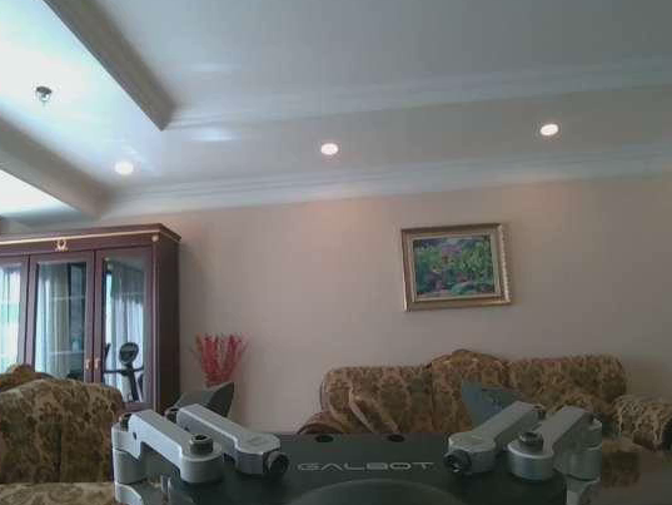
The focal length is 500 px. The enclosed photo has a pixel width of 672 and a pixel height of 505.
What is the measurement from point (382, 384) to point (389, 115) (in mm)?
1685

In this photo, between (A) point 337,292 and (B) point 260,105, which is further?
(A) point 337,292

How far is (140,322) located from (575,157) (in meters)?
3.34

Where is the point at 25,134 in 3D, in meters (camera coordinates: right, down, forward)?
(-1.855, -0.703, 2.914)

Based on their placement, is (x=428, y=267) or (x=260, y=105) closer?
(x=260, y=105)

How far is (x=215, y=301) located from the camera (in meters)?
3.68

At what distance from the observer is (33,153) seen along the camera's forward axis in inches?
121.28

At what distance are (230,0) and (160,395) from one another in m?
2.41

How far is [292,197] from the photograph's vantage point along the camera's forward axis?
12.541 ft

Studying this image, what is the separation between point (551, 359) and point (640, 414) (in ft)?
2.08

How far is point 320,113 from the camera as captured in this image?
2.92 meters

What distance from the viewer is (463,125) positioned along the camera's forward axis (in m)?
3.21

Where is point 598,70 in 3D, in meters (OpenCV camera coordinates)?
(1.470, -1.015, 2.833)

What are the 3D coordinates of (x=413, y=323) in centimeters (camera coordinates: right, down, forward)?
(55.6, 51.6, 354.8)

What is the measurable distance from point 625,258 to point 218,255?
297.2 centimetres

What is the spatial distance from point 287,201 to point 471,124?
1446 millimetres

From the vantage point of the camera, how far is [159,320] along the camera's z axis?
10.856ft

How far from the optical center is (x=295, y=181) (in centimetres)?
381.0

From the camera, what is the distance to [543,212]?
3.67m

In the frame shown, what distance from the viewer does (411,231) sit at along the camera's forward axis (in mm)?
3676

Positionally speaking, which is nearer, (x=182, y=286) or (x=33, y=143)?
(x=33, y=143)
